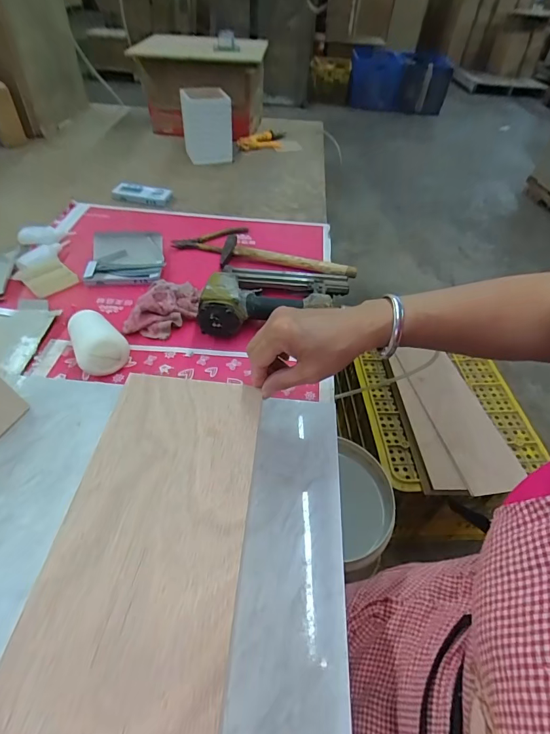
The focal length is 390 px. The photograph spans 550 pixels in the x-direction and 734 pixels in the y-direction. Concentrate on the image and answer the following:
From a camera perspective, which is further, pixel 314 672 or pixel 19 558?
pixel 19 558

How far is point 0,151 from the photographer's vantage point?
1.032 meters

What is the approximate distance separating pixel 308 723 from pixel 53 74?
1.522 meters

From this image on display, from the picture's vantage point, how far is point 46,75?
3.606ft

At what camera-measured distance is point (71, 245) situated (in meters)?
0.740

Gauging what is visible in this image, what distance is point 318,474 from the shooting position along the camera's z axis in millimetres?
428

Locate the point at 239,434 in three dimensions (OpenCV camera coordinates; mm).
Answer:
(-33, 63, 371)

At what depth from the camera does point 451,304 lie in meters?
0.368

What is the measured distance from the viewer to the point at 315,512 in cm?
40.3

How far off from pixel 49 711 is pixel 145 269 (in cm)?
59.9

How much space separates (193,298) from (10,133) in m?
0.885

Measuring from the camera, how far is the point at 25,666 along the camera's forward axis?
0.246 meters

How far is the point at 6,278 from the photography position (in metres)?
0.656

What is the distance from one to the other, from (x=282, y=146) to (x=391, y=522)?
107.9cm

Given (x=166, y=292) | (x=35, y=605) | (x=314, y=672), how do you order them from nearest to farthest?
(x=35, y=605)
(x=314, y=672)
(x=166, y=292)

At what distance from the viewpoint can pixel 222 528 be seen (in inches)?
12.22

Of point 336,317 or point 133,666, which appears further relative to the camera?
point 336,317

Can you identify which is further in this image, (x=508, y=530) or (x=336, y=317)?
(x=336, y=317)

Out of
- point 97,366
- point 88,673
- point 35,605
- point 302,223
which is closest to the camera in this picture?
point 88,673

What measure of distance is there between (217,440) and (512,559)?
0.239 metres

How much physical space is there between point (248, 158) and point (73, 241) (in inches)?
23.62

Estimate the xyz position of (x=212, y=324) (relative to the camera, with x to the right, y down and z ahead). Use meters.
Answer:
(-0.089, -0.060, 0.559)

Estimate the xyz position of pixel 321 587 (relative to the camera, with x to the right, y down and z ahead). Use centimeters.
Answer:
(4.2, 20.0, 35.7)
